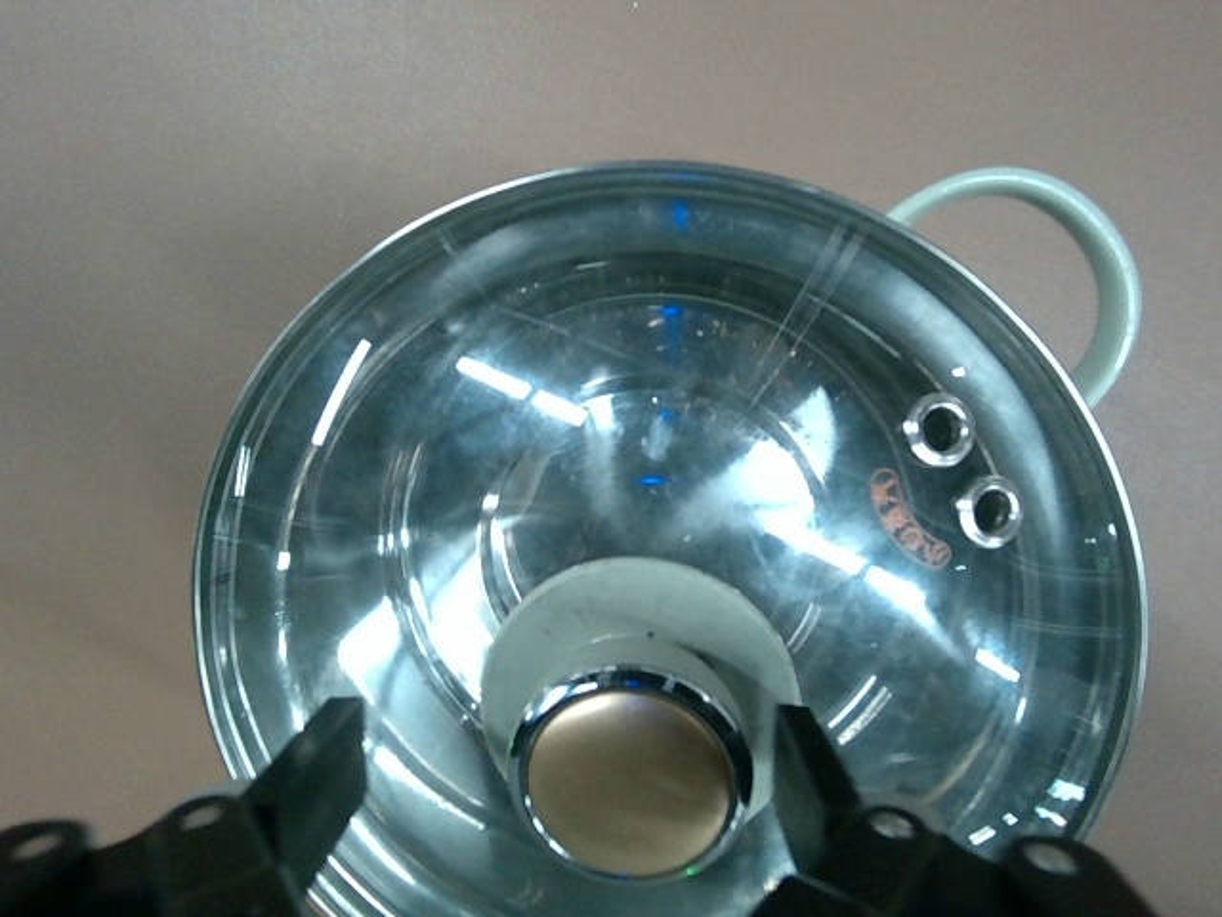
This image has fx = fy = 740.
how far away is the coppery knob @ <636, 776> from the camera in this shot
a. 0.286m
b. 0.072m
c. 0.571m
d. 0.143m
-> d
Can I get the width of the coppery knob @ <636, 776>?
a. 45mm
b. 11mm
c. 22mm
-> a
